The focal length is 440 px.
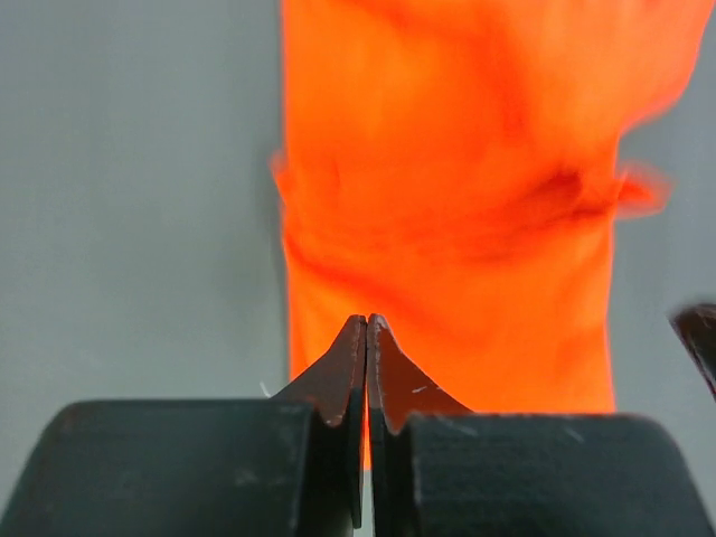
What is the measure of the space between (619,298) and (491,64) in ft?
0.54

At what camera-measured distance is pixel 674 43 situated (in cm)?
24.7

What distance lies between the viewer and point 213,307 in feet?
0.73

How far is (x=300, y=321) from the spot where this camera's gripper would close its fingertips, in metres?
0.08

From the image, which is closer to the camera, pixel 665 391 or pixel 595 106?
pixel 595 106

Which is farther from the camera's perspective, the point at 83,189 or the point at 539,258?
the point at 539,258

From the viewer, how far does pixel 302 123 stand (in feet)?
0.72

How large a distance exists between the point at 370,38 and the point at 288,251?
0.12m

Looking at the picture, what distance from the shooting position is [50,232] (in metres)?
0.20

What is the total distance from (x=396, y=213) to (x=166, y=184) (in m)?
0.11

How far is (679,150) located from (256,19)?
264mm

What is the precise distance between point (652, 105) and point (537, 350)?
6.35 inches

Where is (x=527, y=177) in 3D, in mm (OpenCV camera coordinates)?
(88, -50, 234)

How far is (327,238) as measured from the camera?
21.8 cm

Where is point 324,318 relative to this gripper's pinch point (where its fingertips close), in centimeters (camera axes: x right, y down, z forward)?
(-2.0, 0.5, 6.9)

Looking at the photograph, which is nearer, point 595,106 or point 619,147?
point 595,106

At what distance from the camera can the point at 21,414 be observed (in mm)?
206

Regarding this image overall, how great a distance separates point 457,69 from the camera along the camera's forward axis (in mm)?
228

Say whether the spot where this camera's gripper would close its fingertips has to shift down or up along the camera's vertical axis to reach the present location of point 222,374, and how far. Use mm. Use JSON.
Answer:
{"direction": "down", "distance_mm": 35}

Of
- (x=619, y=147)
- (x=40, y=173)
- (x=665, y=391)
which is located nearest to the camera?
(x=40, y=173)

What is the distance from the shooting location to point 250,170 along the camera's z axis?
0.22 metres

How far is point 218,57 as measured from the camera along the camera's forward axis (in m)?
0.21

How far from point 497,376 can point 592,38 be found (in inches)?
7.39

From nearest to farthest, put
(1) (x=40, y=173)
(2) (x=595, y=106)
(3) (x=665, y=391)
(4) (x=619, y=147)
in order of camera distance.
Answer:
(1) (x=40, y=173) < (2) (x=595, y=106) < (4) (x=619, y=147) < (3) (x=665, y=391)

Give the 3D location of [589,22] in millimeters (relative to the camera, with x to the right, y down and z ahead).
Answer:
(119, -131, 229)

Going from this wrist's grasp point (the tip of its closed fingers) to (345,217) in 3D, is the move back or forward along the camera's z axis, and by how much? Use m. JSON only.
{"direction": "forward", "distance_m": 0.070}

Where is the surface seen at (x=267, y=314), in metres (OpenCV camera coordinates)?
(-0.050, 0.024, 0.228)
